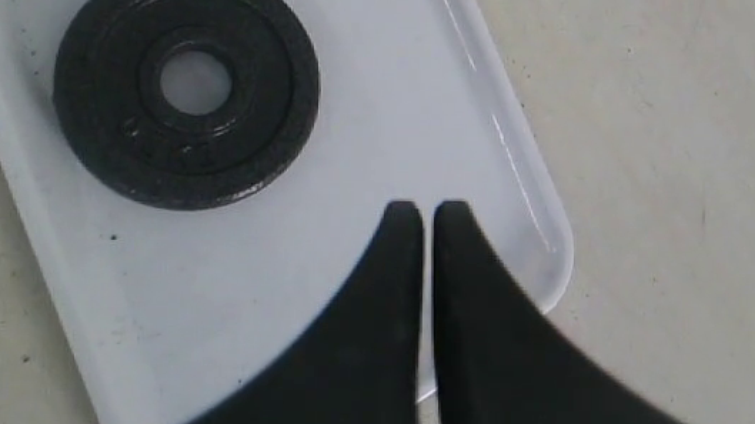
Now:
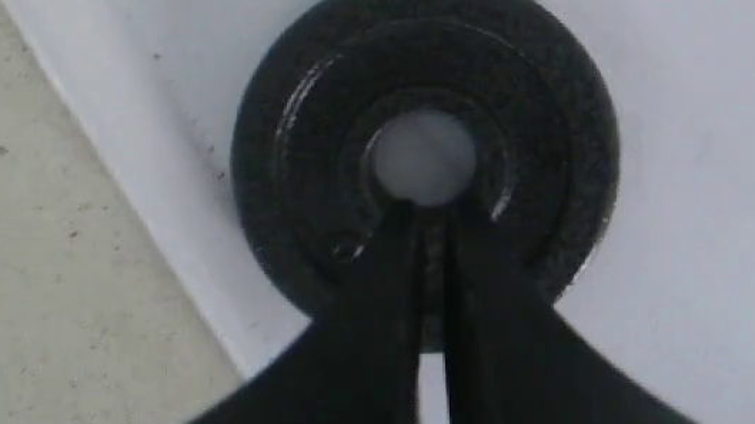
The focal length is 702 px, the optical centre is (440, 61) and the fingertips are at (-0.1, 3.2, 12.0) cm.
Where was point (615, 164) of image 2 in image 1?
[317, 96]
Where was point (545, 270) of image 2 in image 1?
[268, 155]
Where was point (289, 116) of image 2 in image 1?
[112, 26]
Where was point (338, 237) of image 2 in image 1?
[129, 116]
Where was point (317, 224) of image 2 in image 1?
[114, 106]
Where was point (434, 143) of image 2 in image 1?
[201, 77]
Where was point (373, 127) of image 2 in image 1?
[166, 50]
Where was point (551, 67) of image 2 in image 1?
[288, 30]
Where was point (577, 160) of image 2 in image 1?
[296, 88]
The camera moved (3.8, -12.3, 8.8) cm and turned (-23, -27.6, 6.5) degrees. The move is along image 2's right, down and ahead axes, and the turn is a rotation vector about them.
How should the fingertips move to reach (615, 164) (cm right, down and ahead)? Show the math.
In image 1: (317, 96)
Lens distortion: small
Corrected for the turn = (317, 96) rotated by (23, 27.6, -6.5) degrees = (658, -212)
Parallax in y = -212 - 164 = -376 px
Pixels from centre = -212 - 61 = -273 px
Depth = (focal length * move down - pixels from centre * move ahead) / parallax = (702 * (-12.3) - (-273) * 8.8) / (-376) = (-8634.6 - (-2402.4)) / (-376) = -6232.2 / (-376) = 16.6 cm
Right of the camera = (x - centre x) * depth / focal length = (615 - 440) * 16.6 / 702 = 4.1 cm
Down from the camera = (y - centre y) * depth / focal length = (164 - 61) * 16.6 / 702 = 2.4 cm
Offset = (right, down, depth) - fingertips = (4.1, 2.4, 16.6) - (-0.1, 3.2, 12.0) = (4.2, -0.8, 4.6) cm
Between the fingers? no
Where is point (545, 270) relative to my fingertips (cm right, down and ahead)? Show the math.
In image 1: (268, 155)
Lens distortion: small
Corrected for the turn = (268, 155) rotated by (23, 27.6, -6.5) degrees = (612, -138)
Parallax in y = -138 - 270 = -408 px
Pixels from centre = -138 - 61 = -199 px
Depth = (focal length * move down - pixels from centre * move ahead) / parallax = (702 * (-12.3) - (-199) * 8.8) / (-408) = (-8634.6 - (-1751.2)) / (-408) = -6883.4 / (-408) = 16.9 cm
Right of the camera = (x - centre x) * depth / focal length = (545 - 440) * 16.9 / 702 = 2.5 cm
Down from the camera = (y - centre y) * depth / focal length = (270 - 61) * 16.9 / 702 = 5.0 cm
Offset = (right, down, depth) - fingertips = (2.5, 5.0, 16.9) - (-0.1, 3.2, 12.0) = (2.6, 1.8, 4.9) cm
Between the fingers? no
